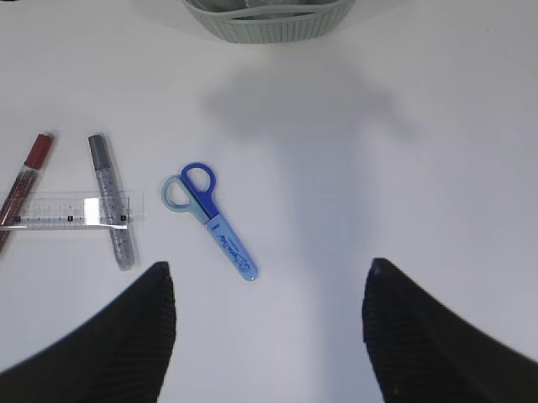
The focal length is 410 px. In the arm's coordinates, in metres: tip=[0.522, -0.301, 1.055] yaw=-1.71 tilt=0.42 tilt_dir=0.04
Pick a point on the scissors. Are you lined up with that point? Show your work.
Scissors: at (200, 205)
Going straight down, the gripper lands at: (283, 207)
Gap right in the picture ≈ -0.078 m
Gap up in the picture ≈ 0.003 m
Picture right, in the arm's axes = (cos(yaw), sin(yaw)) = (cos(-1.71), sin(-1.71)) = (-0.139, -0.990)
Picture up, in the arm's axes = (-sin(yaw), cos(yaw)) = (0.990, -0.139)
Move = gap right * picture right + gap up * picture up = -0.078 * (-0.139, -0.990) + 0.003 * (0.990, -0.139) = (0.014, 0.077) m
New position = tip + move = (0.522, -0.301) + (0.014, 0.077) = (0.536, -0.224) m
Length of the move = sqrt(0.014^2 + 0.077^2) = 0.078 m
Lined up (within 0.02 m)? 0.078 >= 0.02, so no
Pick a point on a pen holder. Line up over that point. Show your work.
Pen holder: at (277, 23)
Going straight down, the gripper lands at: (283, 207)
Gap right in the picture ≈ -0.003 m
Gap up in the picture ≈ 0.150 m
Picture right, in the arm's axes = (cos(yaw), sin(yaw)) = (cos(-1.71), sin(-1.71)) = (-0.139, -0.990)
Picture up, in the arm's axes = (-sin(yaw), cos(yaw)) = (0.990, -0.139)
Move = gap right * picture right + gap up * picture up = -0.003 * (-0.139, -0.990) + 0.150 * (0.990, -0.139) = (0.149, -0.018) m
New position = tip + move = (0.522, -0.301) + (0.149, -0.018) = (0.671, -0.319) m
Length of the move = sqrt(0.149^2 + (-0.018)^2) = 0.150 m
Lined up already (within 0.02 m)? 0.150 >= 0.02, so no
